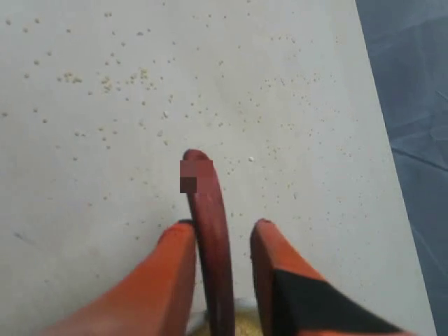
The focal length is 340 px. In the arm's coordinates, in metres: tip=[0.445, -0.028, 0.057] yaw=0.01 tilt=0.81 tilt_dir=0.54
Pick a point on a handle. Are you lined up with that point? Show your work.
Handle: pixel (213, 260)
Going straight down, the gripper lands at: (217, 241)
Offset right in the image ~ -0.001 m
Offset up in the image ~ -0.007 m
Image right, in the arm's axes = (cos(yaw), sin(yaw)) = (cos(0.01), sin(0.01)) = (1.000, 0.010)
Image up, in the arm's axes = (-sin(yaw), cos(yaw)) = (-0.010, 1.000)
Move = offset right * image right + offset up * image up = -0.001 * (1.000, 0.010) + (-0.007) * (-0.010, 1.000) = (-0.001, -0.007) m
New position = tip + move = (0.445, -0.028) + (-0.001, -0.007) = (0.444, -0.035) m
Length of the move = sqrt((-0.001)**2 + (-0.007)**2) = 0.007 m
Lined up (within 0.02 m)? 0.007 < 0.02, so yes
